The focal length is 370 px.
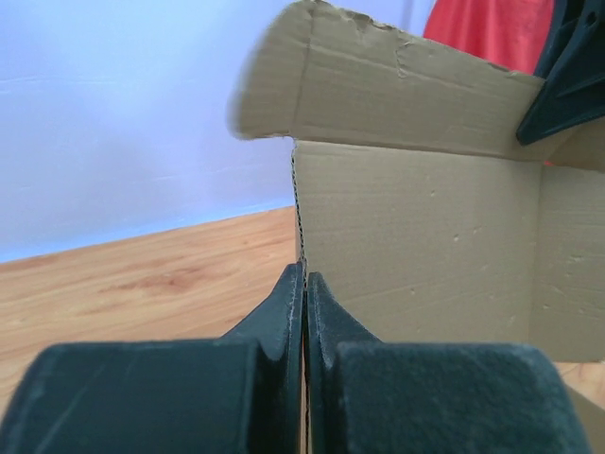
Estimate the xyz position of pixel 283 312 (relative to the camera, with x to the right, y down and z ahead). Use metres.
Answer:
(-0.007, 0.022, 0.097)

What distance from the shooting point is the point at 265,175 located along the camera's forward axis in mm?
712

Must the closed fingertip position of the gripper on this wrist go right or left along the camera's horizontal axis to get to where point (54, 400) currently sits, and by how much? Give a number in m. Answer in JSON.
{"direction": "left", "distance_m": 0.021}

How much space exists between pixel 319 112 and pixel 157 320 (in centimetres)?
36.0

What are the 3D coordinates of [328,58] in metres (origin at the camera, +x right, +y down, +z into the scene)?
(0.009, -0.077, 0.164)

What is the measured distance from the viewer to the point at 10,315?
42.6cm

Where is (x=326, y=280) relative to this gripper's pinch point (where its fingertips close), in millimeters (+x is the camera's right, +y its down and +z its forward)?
(10, 7, 41)

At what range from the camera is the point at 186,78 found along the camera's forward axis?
0.57 meters

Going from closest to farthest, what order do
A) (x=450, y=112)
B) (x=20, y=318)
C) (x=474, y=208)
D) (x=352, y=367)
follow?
(x=352, y=367)
(x=450, y=112)
(x=474, y=208)
(x=20, y=318)

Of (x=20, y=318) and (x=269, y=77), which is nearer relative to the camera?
(x=269, y=77)

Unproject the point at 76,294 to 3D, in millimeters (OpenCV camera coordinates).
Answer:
(-296, 82, 466)

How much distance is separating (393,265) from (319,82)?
0.11 meters

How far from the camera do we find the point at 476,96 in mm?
219

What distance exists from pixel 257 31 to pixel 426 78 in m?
0.49

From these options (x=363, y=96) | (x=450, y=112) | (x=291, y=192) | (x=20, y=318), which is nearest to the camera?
(x=363, y=96)

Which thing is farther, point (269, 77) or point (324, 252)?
point (324, 252)

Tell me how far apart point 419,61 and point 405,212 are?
0.08 meters

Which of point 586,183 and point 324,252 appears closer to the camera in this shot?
point 324,252

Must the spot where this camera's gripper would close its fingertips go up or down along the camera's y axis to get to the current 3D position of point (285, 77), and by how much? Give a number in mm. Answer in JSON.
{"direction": "up", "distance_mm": 84}

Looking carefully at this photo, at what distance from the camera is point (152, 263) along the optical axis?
0.54 meters

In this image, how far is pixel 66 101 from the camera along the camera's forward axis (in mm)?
496

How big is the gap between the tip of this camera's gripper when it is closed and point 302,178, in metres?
0.05

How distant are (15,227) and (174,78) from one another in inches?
12.34

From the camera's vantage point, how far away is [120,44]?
0.50 m

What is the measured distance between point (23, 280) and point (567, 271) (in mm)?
616

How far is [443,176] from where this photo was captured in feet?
0.76

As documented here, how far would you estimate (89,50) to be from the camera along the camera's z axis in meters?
0.49
